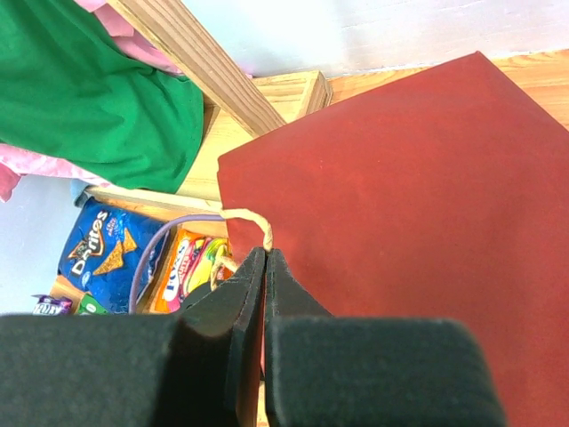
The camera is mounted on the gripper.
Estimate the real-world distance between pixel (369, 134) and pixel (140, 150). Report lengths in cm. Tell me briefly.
Taking depth into account, pixel (369, 134) and pixel (140, 150) are 47.2 centimeters apart.
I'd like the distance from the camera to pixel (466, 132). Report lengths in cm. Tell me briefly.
The depth of pixel (466, 132) is 24.9 centimeters.
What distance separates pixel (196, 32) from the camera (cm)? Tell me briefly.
The estimated depth of pixel (196, 32) from the camera is 33.8 centimeters.
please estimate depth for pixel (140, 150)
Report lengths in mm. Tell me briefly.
The depth of pixel (140, 150) is 611 millimeters.
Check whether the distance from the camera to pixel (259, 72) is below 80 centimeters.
Yes.
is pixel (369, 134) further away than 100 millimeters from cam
Yes.
